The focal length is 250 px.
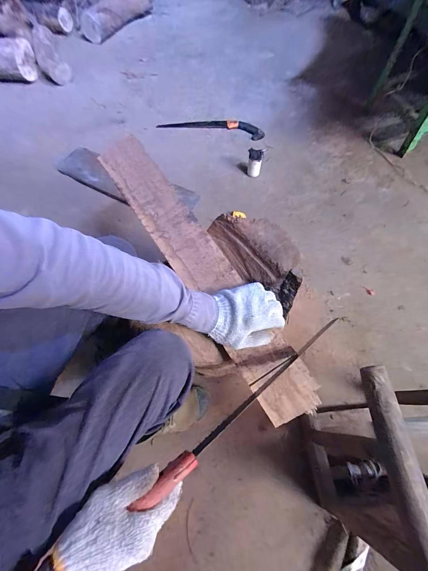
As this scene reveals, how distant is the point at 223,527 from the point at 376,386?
1.714 feet

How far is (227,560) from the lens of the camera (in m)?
0.597

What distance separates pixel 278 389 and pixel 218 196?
87.8 cm

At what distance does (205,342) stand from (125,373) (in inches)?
7.68

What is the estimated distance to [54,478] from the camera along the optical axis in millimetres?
289

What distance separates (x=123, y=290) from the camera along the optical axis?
33.3 centimetres

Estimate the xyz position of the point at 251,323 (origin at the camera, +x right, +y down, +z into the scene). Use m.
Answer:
(0.068, 0.069, 0.455)

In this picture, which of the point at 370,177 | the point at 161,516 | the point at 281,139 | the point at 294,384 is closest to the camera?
the point at 161,516

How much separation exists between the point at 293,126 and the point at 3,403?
1450mm

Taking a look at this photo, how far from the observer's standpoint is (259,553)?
0.603 metres

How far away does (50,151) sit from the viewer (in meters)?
1.220

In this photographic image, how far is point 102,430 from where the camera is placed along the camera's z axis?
1.009 feet

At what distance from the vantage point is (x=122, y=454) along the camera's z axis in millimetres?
336

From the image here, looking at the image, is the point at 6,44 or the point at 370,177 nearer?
the point at 370,177

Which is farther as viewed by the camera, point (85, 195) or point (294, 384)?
point (85, 195)

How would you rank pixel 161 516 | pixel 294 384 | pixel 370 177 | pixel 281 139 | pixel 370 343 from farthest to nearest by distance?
pixel 281 139 > pixel 370 177 > pixel 370 343 > pixel 294 384 > pixel 161 516

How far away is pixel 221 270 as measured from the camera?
0.536 metres

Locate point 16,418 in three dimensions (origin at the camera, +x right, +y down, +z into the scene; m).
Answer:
(-0.289, 0.194, 0.371)

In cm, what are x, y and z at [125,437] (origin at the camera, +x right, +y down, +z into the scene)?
(-11.3, 19.3, 32.3)

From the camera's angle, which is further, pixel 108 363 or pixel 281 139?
pixel 281 139

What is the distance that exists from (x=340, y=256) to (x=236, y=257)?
56.9 cm

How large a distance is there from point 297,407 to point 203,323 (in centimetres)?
21.9

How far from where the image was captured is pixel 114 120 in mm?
1311
